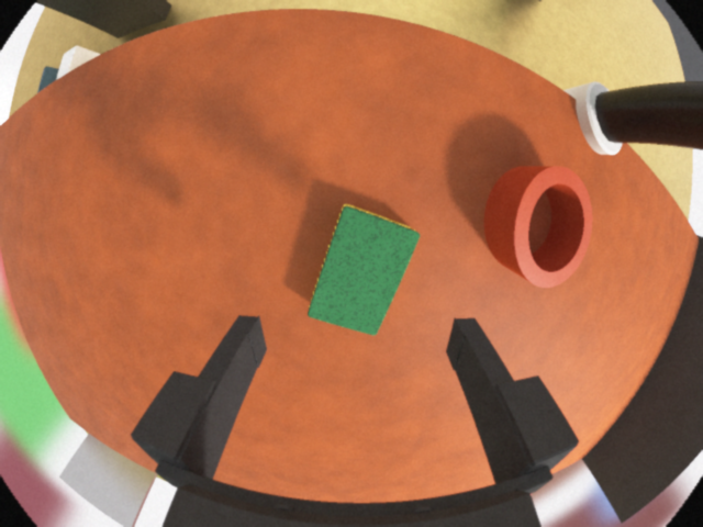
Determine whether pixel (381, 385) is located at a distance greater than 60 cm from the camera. No
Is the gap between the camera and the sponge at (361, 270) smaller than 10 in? Yes
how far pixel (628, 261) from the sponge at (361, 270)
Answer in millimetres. 431 mm
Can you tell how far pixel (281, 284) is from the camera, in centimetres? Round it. 22 cm
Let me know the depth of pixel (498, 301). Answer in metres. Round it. 0.23 m
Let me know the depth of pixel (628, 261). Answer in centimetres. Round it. 23 cm
